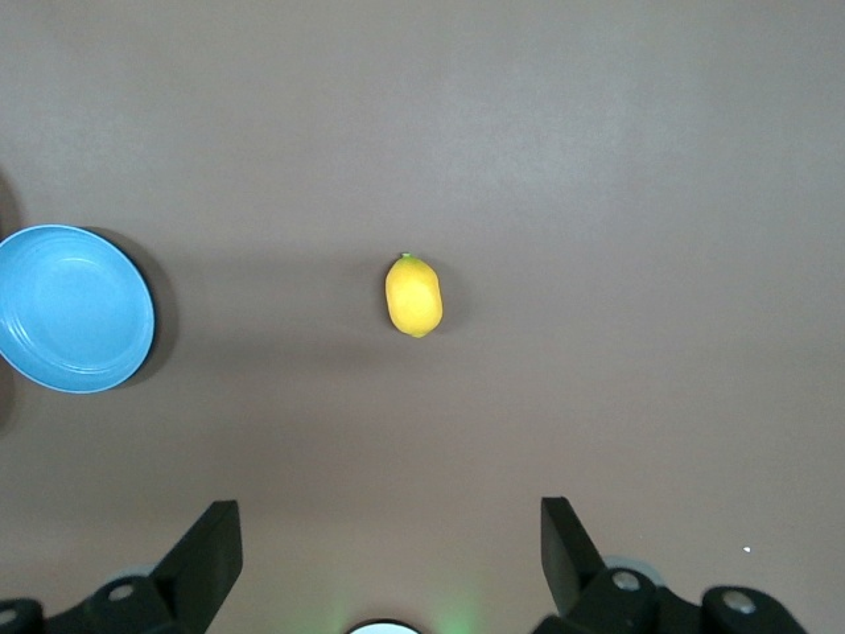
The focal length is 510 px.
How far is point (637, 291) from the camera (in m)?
0.593
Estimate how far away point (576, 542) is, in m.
0.121
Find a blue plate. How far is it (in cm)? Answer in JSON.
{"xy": [77, 320], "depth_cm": 59.9}
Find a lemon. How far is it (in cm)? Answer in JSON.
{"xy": [412, 287], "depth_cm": 54.2}
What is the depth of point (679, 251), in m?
0.581
